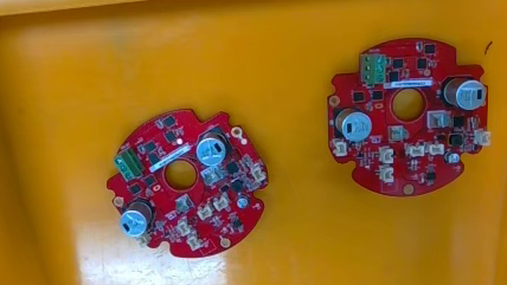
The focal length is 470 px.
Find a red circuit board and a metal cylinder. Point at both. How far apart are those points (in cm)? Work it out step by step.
Red circuit board: at (431, 150), depth ≈ 26.0 cm
Metal cylinder: at (457, 92), depth ≈ 24.6 cm
Difference across the image ≈ 3.3 cm
Depth difference = 26.0 - 24.6 = 1.4 cm
Total distance = √(difference across the image² + depth difference²) = √(3.3² + 1.4²) = 3.6 cm
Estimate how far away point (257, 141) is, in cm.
27.7
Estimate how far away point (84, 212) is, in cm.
29.4
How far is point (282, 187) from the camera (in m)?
0.29
